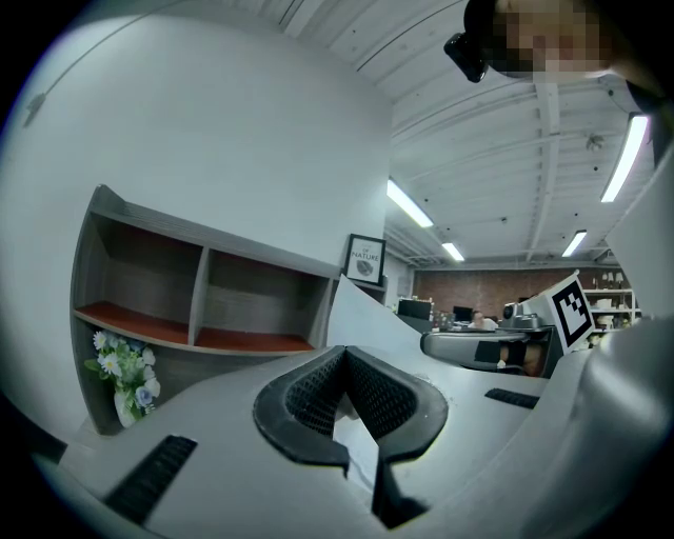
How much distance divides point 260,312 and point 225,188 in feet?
1.232

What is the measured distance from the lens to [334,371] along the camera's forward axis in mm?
92

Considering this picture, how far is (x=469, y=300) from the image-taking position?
3828 mm

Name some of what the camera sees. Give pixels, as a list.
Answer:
- white sheet (362, 313)

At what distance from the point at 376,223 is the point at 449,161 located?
5.518 ft

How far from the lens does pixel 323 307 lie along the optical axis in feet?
1.399

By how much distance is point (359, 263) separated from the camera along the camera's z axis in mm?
613

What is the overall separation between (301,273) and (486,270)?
5421mm

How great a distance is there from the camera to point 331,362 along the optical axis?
90 millimetres

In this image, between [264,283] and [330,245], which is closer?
[264,283]

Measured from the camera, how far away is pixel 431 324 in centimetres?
216.4

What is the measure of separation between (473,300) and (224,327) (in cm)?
538.9

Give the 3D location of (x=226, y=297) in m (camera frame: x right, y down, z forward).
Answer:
(-0.311, 0.079, 0.379)

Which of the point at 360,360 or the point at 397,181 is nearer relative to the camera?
the point at 360,360

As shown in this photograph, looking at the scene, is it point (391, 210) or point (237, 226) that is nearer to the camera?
point (237, 226)

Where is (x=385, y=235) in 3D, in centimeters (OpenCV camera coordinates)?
(110.1, -81.5, 372.3)

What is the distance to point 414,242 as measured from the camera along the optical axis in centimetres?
386.3

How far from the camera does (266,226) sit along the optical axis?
448 mm
